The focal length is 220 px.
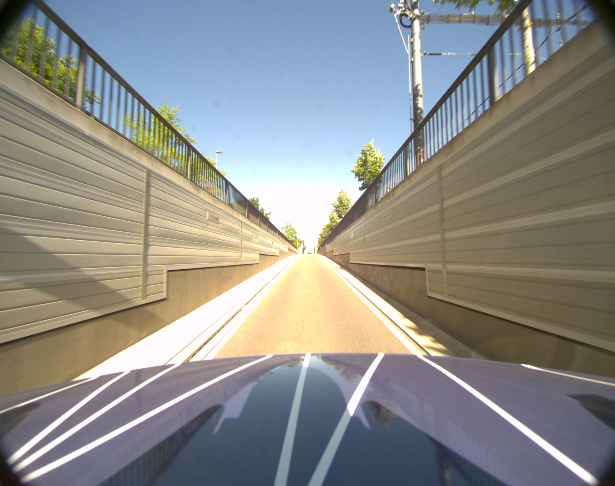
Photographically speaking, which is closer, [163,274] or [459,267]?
[459,267]

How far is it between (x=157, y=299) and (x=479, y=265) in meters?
5.02

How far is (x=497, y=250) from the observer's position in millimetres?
2420

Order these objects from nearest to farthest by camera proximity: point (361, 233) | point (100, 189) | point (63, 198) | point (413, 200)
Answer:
point (63, 198) < point (100, 189) < point (413, 200) < point (361, 233)

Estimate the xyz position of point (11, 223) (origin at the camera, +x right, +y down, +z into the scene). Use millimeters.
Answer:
(-2726, -199, 1979)

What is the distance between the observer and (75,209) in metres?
2.53

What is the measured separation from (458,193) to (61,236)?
16.2 feet

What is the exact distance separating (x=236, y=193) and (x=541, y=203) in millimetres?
8515

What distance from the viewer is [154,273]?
3797 millimetres

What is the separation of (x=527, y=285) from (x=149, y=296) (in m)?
5.11

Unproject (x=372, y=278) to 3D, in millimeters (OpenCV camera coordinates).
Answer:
(2161, 1128, 7346)

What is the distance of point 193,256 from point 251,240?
5054mm

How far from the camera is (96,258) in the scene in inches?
109

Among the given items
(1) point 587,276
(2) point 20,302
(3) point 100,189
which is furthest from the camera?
(3) point 100,189

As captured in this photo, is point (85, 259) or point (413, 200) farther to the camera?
point (413, 200)

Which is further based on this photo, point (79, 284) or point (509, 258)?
point (79, 284)

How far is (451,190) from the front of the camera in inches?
124

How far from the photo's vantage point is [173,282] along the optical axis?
170 inches

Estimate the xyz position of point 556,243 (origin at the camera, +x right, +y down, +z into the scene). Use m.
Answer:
(2.13, -0.02, 1.86)

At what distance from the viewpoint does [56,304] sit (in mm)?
2331

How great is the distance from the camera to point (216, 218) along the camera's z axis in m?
6.29

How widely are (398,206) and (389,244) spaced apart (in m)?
1.10

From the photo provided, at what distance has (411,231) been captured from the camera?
175 inches
